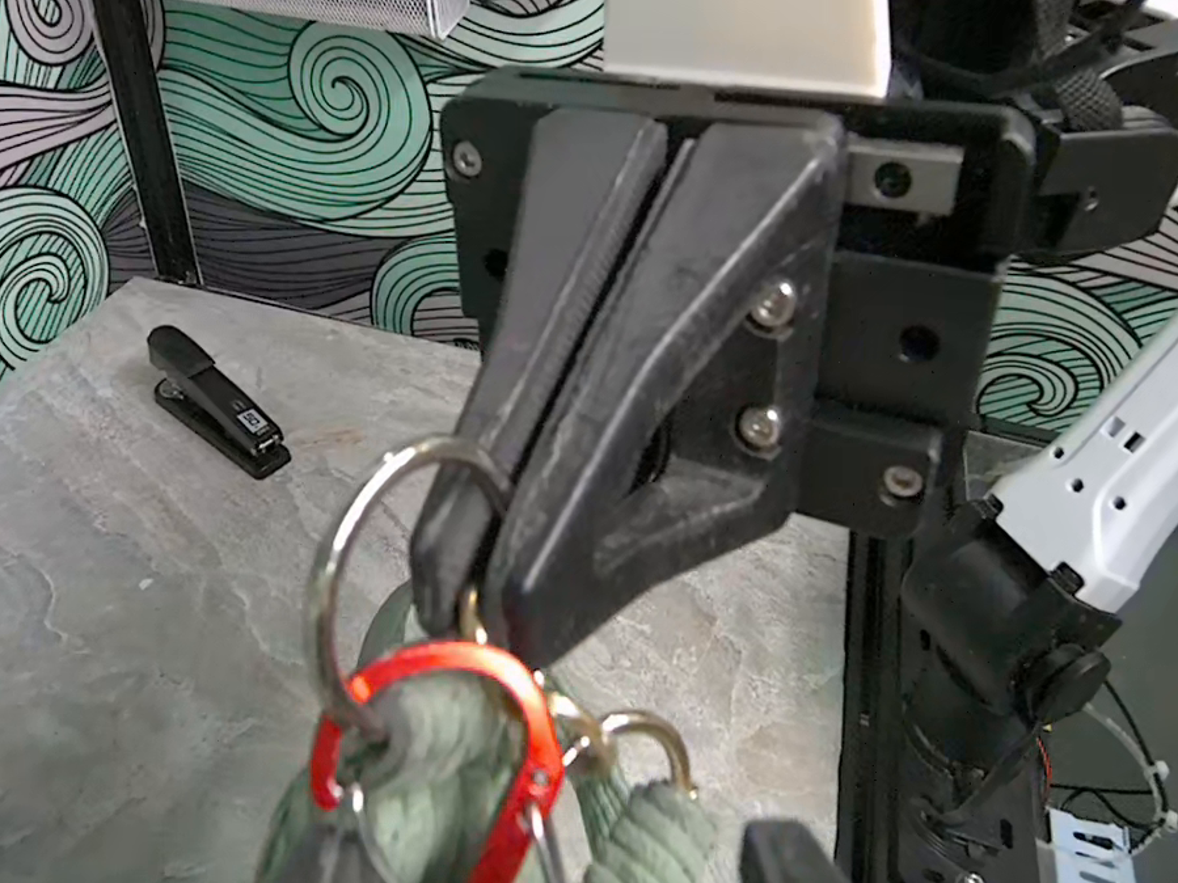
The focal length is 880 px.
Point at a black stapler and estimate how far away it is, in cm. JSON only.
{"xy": [195, 392], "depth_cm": 68.1}
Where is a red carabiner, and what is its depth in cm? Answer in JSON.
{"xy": [450, 654], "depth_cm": 9.9}
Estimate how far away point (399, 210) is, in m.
0.84
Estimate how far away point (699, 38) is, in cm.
14.8
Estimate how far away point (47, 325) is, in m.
0.81
